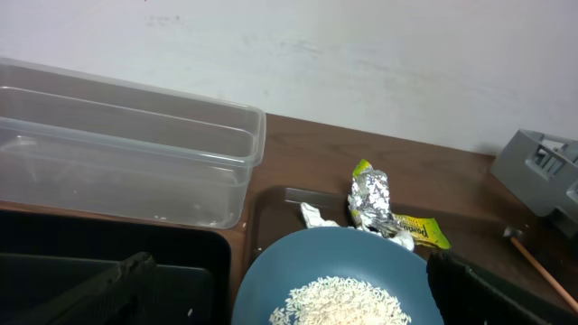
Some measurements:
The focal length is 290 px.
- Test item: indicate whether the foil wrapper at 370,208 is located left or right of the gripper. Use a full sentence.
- With the gripper as reference, the foil wrapper at 370,208 sits to the right.
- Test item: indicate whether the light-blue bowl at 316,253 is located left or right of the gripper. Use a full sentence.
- With the gripper as reference, the light-blue bowl at 316,253 sits to the right.
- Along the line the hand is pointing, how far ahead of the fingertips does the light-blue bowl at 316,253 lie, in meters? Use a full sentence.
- Projected onto the approach axis, the distance from the fingertips to the light-blue bowl at 316,253 comes to 0.146 m.
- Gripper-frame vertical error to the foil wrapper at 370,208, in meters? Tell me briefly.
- It's 0.136 m down in the gripper's frame.
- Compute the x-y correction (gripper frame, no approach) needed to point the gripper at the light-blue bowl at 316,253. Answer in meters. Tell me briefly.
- Shift 0.025 m to the right and 0.131 m down.
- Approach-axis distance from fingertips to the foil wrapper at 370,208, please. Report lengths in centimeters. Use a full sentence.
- The axial distance from the jaws to the foil wrapper at 370,208 is 22.9 cm.
